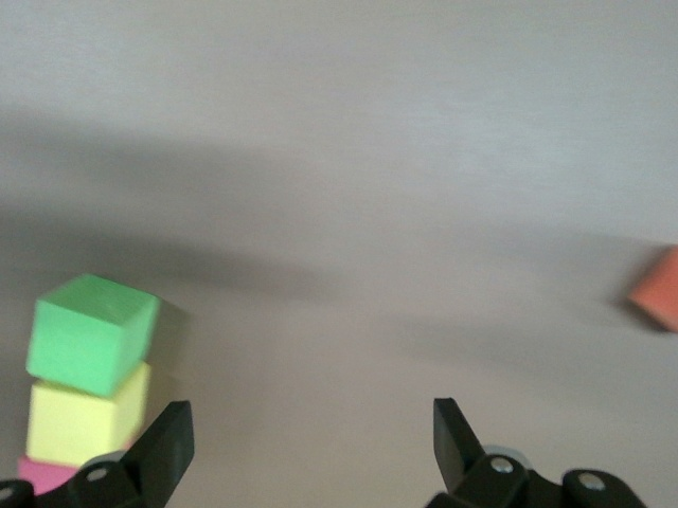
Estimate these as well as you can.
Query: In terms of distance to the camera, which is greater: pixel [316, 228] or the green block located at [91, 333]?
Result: Pixel [316, 228].
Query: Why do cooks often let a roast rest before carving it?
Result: Resting helps the meat hold on to more of its juices when it is cut.
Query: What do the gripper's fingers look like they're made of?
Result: Black plastic, it seems
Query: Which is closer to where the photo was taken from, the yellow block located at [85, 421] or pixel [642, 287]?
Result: The yellow block located at [85, 421].
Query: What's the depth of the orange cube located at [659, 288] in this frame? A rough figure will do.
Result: ~33cm.
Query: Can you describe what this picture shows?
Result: A black gripper is open over a plain grey surface, with a stack of coloured blocks on the left and a single reddish-orange block at the right edge.
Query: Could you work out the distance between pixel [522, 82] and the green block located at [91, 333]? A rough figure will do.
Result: ~36cm.
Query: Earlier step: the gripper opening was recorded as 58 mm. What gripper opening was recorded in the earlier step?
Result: The recorded gripper opening was 58 mm.
